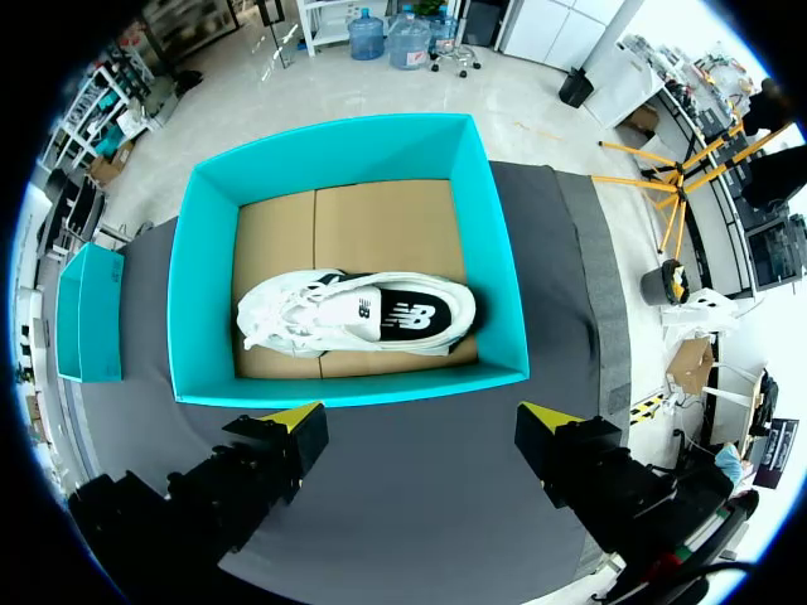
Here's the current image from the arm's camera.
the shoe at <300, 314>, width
7.3 cm, roughly.
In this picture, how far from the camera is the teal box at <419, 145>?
Close to 29.4 cm.
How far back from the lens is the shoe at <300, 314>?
That's 25.5 cm.
